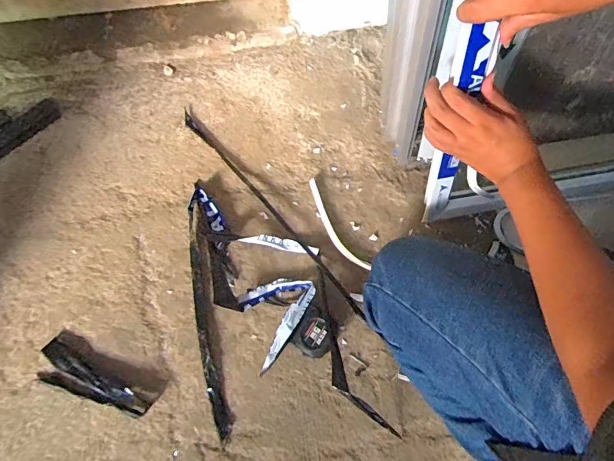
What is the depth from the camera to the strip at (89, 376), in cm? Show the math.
Edge pixels: (43, 346), (144, 414)
Real span parallel to the image plane: about 18.9 cm
Span in the image = sqrt((144 - 43)^2 + (414 - 346)^2) = 122 px
Focal length: about 410 px
Distance = focal length * real span / span in the image = 410 * 18.9 / 122 = 63.5 cm
